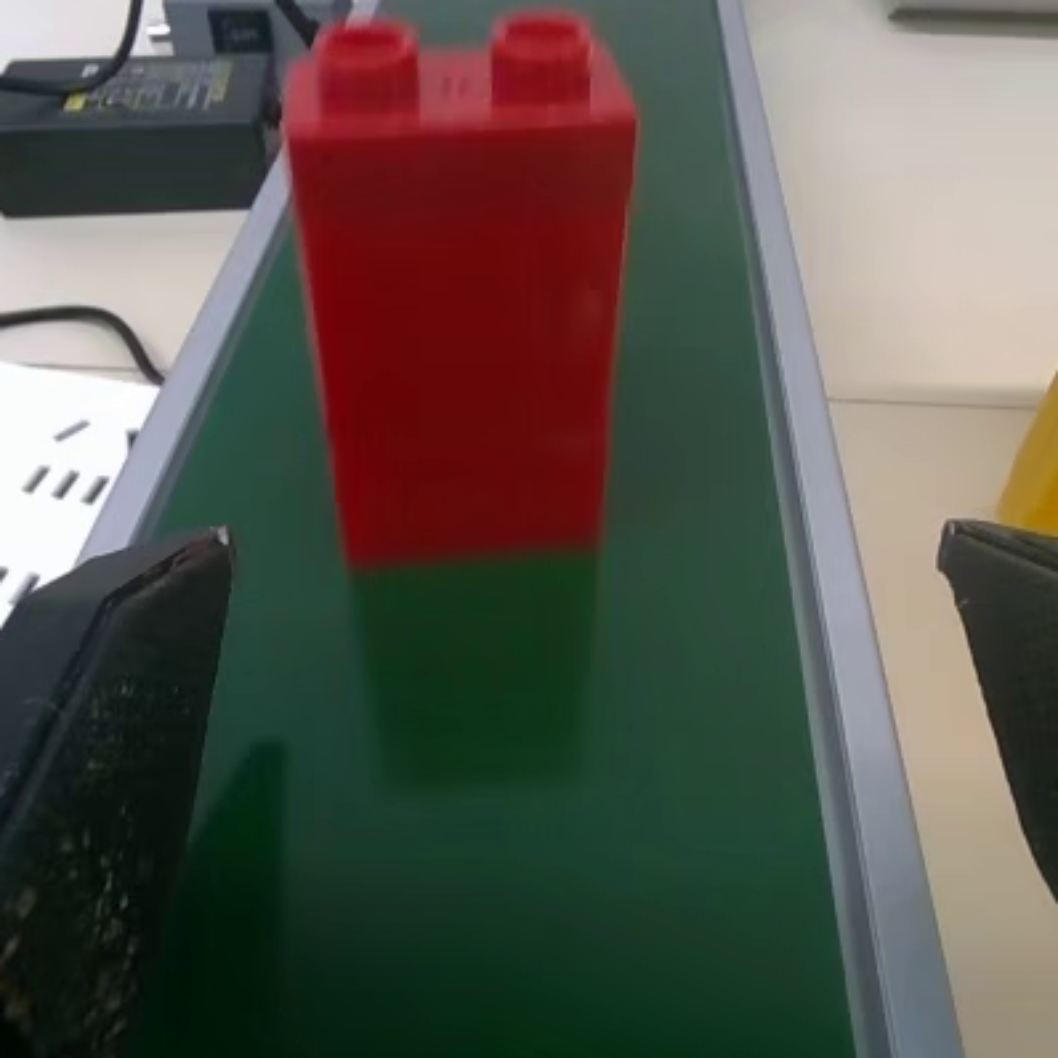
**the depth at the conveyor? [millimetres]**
111 millimetres

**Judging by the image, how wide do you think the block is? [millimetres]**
30 millimetres

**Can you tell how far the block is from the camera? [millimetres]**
100 millimetres

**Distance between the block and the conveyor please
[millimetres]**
43 millimetres

